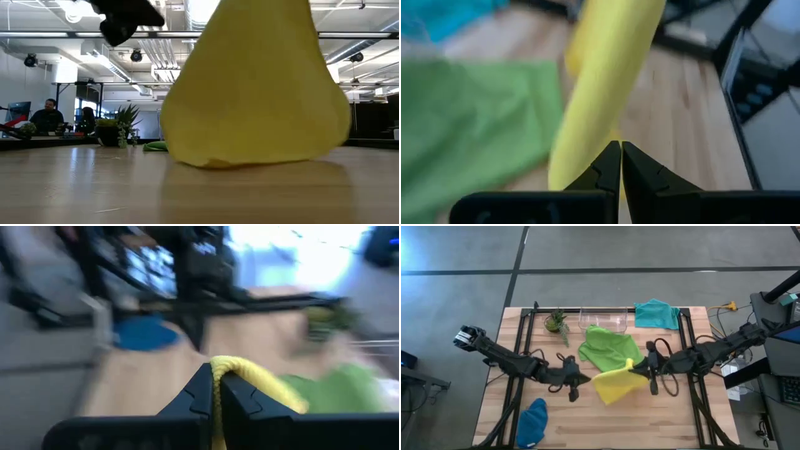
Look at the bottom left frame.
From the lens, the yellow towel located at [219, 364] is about 0.10 m away.
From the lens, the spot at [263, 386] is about 0.09 m away.
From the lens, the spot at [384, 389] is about 0.44 m away.
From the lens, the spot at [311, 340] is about 0.55 m away.
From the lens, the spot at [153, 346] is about 0.59 m away.
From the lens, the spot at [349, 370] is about 0.37 m away.
